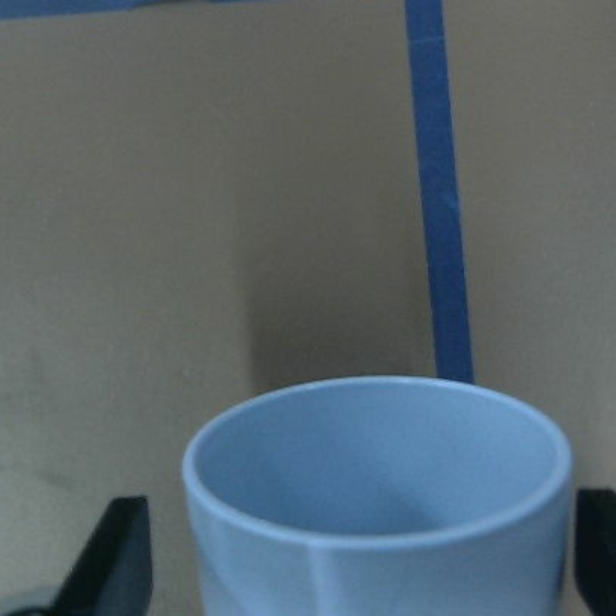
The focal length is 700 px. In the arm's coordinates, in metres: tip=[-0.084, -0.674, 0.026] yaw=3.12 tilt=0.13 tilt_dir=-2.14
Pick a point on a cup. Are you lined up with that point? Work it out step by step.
Cup: pixel (371, 494)
Going straight down, the gripper lands at: (357, 508)
Offset right in the picture ~ 0.005 m
Offset up in the picture ~ -0.002 m
Picture right, in the arm's axes = (cos(yaw), sin(yaw)) = (cos(3.12), sin(3.12)) = (-1.000, 0.022)
Picture up, in the arm's axes = (-sin(yaw), cos(yaw)) = (-0.022, -1.000)
Move = offset right * picture right + offset up * picture up = 0.005 * (-1.000, 0.022) + (-0.002) * (-0.022, -1.000) = (-0.005, 0.002) m
Target = tip + move = (-0.084, -0.674) + (-0.005, 0.002) = (-0.089, -0.672) m
Distance to move = sqrt((-0.005)**2 + 0.002**2) = 0.005 m
Lined up (within 0.02 m)? 0.005 < 0.02, so yes
